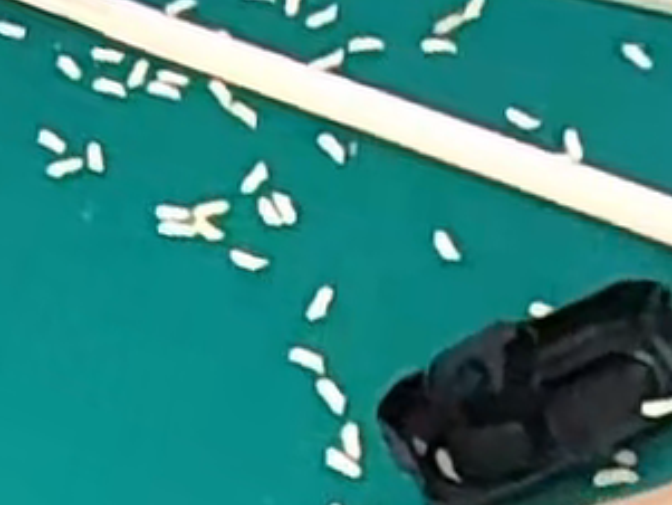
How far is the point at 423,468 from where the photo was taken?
0.54m

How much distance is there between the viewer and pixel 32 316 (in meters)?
0.61

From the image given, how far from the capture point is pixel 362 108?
0.64m

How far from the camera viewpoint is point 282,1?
0.69 metres

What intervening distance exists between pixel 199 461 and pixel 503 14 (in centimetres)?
22.8

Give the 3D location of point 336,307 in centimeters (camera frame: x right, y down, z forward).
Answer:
(0.0, 2.0, 60.0)

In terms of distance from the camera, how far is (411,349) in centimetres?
58.9

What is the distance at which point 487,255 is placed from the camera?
1.991 feet

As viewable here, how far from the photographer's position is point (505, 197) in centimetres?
62.2

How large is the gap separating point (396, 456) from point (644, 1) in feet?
0.76

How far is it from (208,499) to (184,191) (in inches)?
5.02

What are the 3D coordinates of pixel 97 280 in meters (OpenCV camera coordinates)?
(-0.089, 0.010, 0.613)

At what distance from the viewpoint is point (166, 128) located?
0.65 m

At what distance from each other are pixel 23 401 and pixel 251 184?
119 mm

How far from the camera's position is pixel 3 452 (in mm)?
575

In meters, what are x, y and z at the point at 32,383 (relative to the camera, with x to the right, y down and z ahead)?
(-0.108, 0.047, 0.590)

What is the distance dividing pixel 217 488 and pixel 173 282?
86 mm
